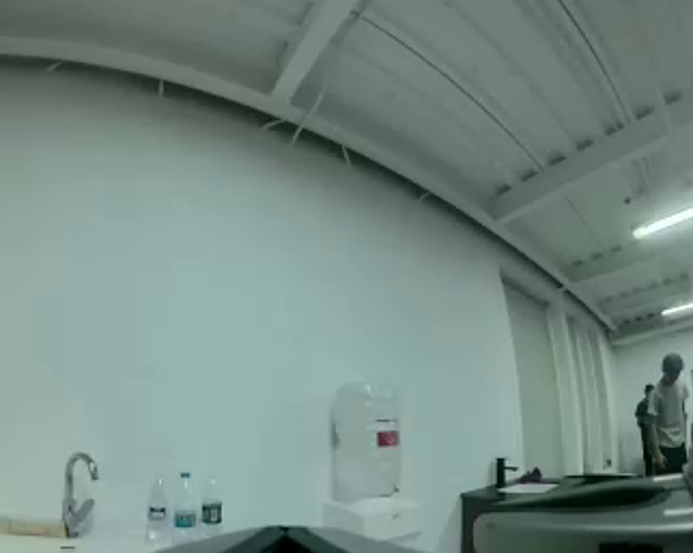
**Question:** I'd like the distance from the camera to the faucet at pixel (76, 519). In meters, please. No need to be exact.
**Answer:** approximately 0.52 m

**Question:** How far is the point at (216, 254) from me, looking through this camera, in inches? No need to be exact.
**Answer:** approximately 48 in

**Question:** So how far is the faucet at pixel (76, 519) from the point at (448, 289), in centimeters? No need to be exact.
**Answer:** approximately 215 cm

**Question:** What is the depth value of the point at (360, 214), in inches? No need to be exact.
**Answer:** approximately 72 in

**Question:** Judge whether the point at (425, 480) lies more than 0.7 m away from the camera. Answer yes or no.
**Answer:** yes

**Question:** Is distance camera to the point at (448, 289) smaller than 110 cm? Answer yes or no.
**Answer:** no

